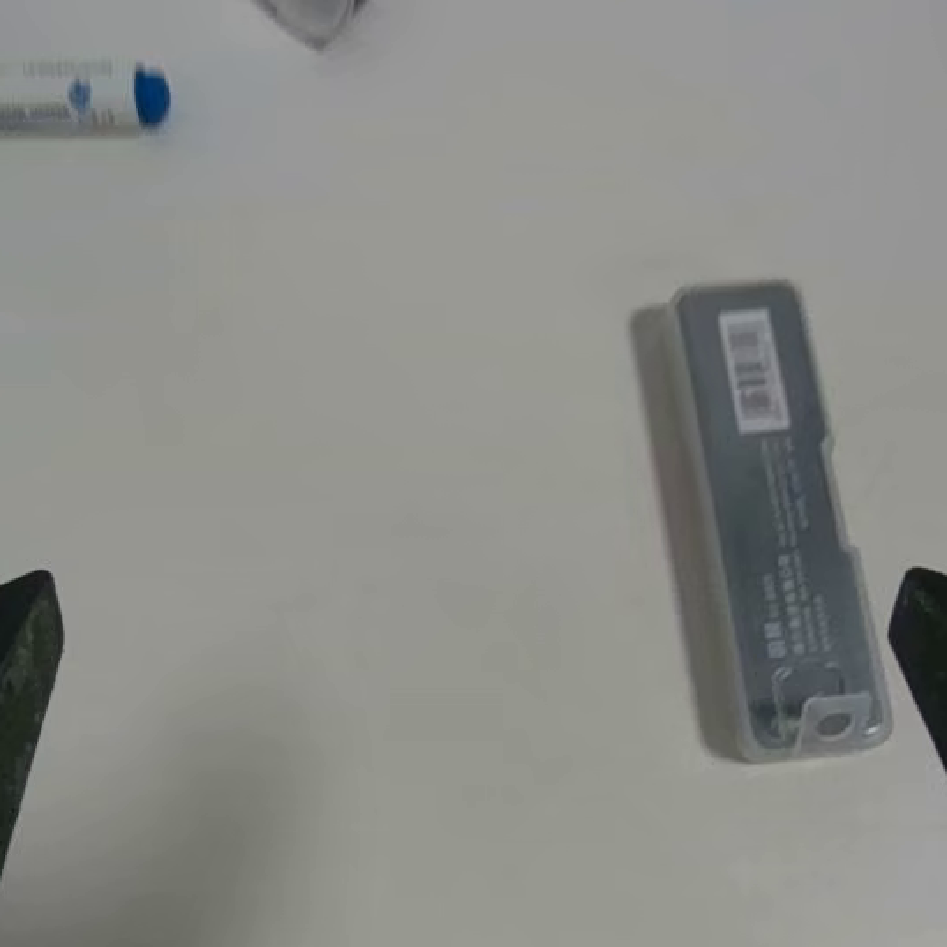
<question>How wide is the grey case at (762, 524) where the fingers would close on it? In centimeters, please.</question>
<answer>Roughly 3.4 centimeters.</answer>
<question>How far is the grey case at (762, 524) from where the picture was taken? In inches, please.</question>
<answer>Estimated at 11.2 inches.</answer>
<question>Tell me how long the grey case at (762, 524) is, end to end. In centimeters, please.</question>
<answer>My estimate is 12.4 centimeters.</answer>
